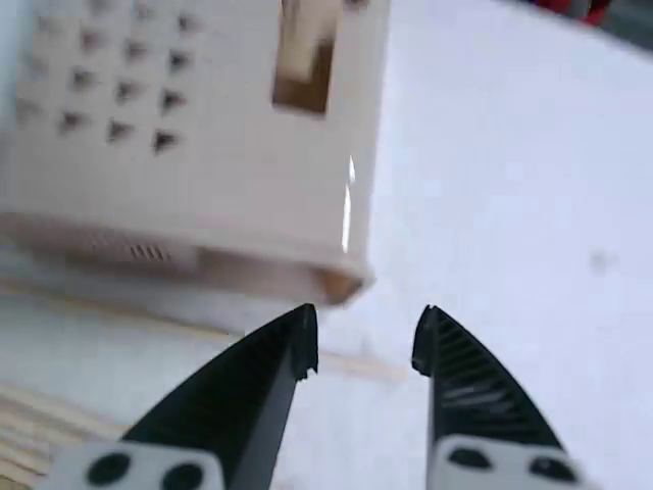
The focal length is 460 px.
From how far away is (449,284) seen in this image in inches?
9.38

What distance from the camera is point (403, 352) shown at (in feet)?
0.738

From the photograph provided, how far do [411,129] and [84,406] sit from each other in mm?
206

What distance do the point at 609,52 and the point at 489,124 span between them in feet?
0.350

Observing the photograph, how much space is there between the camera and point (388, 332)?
0.741ft

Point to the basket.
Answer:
(205, 132)

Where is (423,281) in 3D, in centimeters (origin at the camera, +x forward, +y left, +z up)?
(23.6, -4.5, -1.8)

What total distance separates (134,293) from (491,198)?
0.189 m

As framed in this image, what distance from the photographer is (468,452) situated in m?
0.075

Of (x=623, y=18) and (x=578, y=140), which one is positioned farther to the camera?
(x=623, y=18)

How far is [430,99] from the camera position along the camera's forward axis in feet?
0.854

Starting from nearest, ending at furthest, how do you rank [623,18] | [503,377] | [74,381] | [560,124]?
[503,377] < [74,381] < [560,124] < [623,18]

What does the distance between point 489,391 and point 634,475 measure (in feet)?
0.678

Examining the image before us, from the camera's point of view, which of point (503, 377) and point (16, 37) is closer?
point (503, 377)

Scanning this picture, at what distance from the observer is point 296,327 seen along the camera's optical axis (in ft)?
0.385

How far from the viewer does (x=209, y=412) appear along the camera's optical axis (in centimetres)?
8.7

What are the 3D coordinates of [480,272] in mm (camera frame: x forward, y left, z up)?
(243, -76, -14)

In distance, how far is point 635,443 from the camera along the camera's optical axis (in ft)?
0.780
